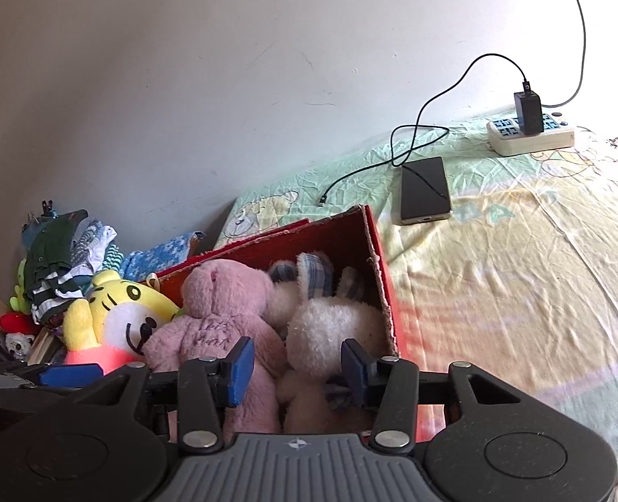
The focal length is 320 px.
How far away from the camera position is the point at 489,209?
0.391 meters

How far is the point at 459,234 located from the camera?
1.261 feet

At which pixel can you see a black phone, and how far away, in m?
(425, 189), 0.468 m

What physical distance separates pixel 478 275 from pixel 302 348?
23.5 centimetres

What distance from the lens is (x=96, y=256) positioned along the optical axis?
649 millimetres

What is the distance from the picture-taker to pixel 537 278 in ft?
0.942

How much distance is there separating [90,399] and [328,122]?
2.176 ft

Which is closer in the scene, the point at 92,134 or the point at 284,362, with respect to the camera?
the point at 284,362

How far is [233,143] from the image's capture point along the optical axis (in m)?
0.681

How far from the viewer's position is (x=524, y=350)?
0.240 meters

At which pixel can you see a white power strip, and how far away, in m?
(532,143), 0.432 m

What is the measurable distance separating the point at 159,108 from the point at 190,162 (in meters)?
0.151

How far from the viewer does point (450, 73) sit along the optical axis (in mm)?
551

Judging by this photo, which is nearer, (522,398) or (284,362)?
(522,398)

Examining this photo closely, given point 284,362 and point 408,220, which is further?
point 408,220

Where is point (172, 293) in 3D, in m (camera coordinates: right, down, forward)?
(-0.146, 0.045, 0.331)

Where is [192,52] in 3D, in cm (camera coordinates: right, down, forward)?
(-23.1, -40.4, 54.9)

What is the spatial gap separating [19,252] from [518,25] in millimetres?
1692

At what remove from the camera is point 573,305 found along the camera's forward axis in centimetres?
24.4
